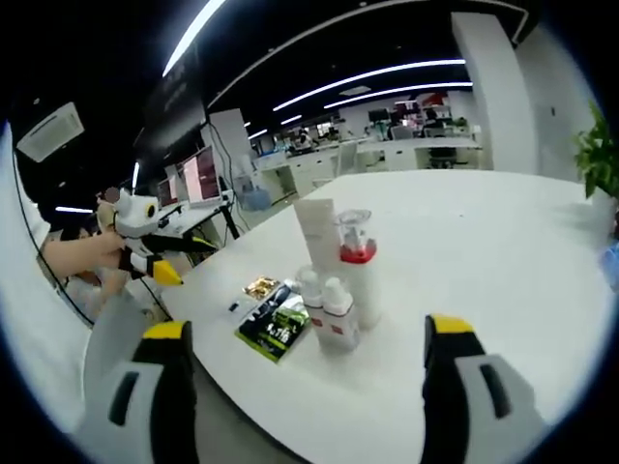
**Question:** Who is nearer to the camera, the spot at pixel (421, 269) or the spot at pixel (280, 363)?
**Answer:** The spot at pixel (280, 363)

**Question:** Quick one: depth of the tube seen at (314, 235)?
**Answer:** 249 millimeters

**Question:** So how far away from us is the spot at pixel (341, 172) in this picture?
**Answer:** 1958 millimeters

